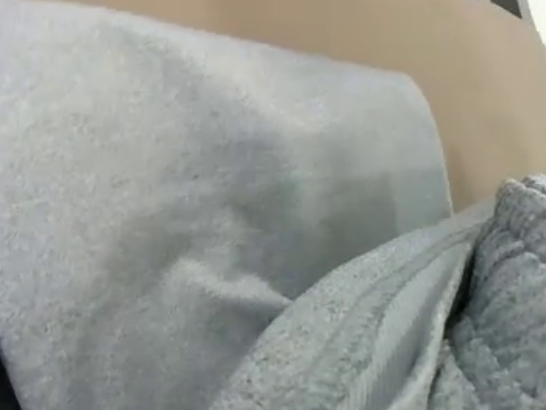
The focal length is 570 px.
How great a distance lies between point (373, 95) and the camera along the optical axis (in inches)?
11.97

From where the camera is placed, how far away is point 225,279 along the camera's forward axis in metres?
0.20

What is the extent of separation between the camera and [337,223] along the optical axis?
261 mm

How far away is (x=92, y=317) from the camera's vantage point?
0.15 meters

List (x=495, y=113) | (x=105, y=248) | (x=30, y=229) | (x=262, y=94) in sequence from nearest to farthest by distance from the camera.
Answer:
(x=30, y=229) < (x=105, y=248) < (x=262, y=94) < (x=495, y=113)

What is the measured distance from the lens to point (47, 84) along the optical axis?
15.0 cm

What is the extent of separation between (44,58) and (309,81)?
5.61 inches

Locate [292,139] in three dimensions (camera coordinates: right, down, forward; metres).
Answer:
(0.008, -0.029, 0.247)

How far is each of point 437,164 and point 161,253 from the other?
0.21 m

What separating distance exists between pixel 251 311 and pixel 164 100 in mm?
83

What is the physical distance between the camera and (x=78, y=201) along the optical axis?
15.6 centimetres

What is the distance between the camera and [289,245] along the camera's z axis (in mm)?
235

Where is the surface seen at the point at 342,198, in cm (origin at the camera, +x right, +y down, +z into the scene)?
(3.3, -0.3, 26.8)

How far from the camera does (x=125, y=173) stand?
0.564ft

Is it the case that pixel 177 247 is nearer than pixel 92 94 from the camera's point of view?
No

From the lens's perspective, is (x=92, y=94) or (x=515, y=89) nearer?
(x=92, y=94)

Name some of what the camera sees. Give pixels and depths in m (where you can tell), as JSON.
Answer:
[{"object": "flat grey cloth", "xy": [153, 237], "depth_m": 0.181}, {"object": "bunched waistband", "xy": [510, 392]}]

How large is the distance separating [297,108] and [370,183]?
62 millimetres
